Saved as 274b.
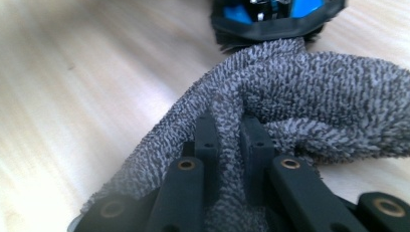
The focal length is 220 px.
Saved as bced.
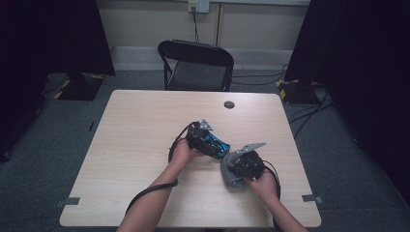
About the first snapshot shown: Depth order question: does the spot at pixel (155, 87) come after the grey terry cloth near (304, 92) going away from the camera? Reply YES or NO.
YES
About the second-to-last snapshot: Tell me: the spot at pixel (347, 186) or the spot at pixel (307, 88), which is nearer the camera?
spot at pixel (307, 88)
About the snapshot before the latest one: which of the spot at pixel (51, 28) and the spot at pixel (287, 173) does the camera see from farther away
spot at pixel (51, 28)
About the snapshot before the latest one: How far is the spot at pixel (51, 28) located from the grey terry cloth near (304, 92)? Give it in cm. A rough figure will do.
20
